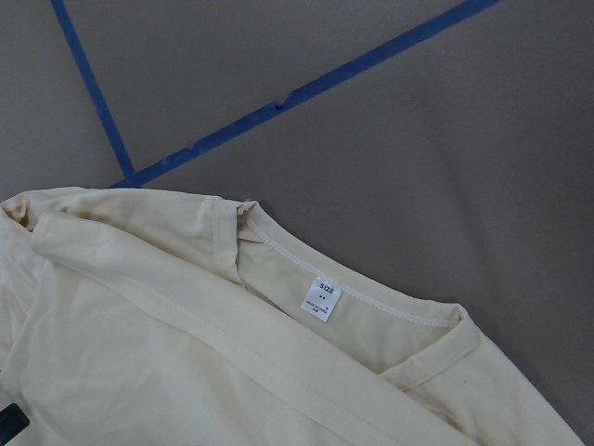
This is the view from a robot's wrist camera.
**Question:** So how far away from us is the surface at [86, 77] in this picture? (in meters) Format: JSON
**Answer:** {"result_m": 0.327}

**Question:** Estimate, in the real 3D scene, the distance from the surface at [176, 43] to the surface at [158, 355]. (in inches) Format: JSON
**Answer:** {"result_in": 9.1}

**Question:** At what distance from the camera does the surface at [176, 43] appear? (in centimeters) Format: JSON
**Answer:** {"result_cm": 30.7}

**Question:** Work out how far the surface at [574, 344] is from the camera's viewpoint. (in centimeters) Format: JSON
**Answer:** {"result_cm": 26.0}

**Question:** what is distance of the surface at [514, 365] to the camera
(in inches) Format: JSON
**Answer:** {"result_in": 10.5}

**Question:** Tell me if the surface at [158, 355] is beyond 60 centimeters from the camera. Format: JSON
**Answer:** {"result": false}

